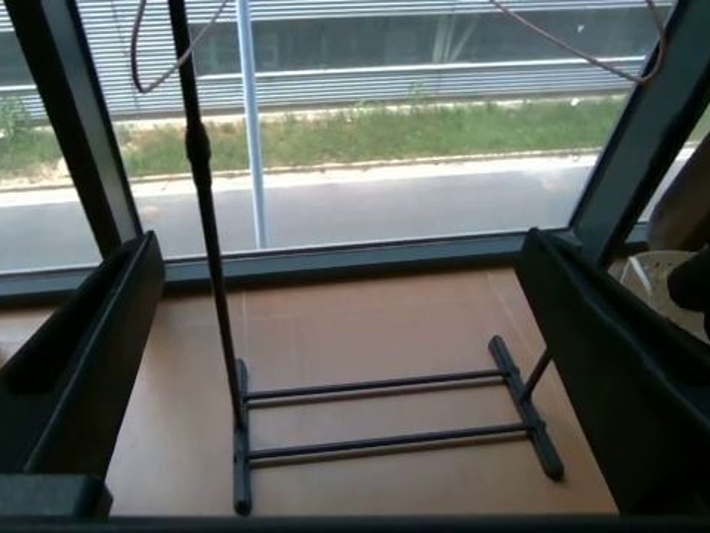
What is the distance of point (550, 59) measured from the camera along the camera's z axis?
4.393ft

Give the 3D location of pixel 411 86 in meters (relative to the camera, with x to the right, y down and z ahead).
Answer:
(0.147, -0.475, 1.295)

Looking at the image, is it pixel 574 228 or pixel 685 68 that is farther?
pixel 574 228

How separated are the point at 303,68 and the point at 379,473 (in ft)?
3.322

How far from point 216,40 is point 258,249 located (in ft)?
2.222

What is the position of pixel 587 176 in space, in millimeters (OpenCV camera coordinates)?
(762, -295, 1667)

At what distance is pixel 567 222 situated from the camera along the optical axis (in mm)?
1803

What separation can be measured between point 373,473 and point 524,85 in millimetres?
1093

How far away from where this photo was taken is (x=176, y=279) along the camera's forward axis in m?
1.514

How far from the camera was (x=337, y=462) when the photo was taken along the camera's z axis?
3.891ft

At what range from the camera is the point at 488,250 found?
1.688 meters

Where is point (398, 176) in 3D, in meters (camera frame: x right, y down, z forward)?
(0.130, -0.276, 1.512)

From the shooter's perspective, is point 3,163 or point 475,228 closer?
point 3,163

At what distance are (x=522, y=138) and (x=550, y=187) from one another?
0.251 metres

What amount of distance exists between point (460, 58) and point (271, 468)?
1.136 m

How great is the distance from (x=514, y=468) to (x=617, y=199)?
91.8 cm

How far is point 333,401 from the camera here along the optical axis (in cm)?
130.5

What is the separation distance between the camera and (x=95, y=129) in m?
1.104

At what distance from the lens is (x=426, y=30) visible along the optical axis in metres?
1.210

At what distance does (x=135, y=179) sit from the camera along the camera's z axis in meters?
1.333
